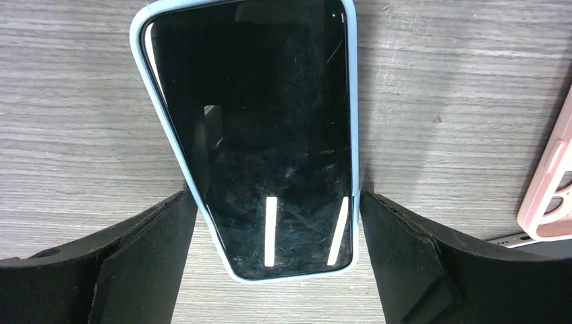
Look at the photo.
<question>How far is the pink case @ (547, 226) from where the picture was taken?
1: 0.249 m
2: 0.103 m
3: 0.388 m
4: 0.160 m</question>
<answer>4</answer>
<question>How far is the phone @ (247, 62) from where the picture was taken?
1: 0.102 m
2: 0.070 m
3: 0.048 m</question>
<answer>1</answer>
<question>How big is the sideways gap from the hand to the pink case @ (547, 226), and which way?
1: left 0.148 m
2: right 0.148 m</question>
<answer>2</answer>
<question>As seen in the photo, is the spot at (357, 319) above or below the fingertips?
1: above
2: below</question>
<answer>2</answer>
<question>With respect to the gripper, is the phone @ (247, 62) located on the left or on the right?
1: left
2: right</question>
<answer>1</answer>
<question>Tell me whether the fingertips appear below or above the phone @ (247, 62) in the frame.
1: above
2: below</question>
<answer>2</answer>
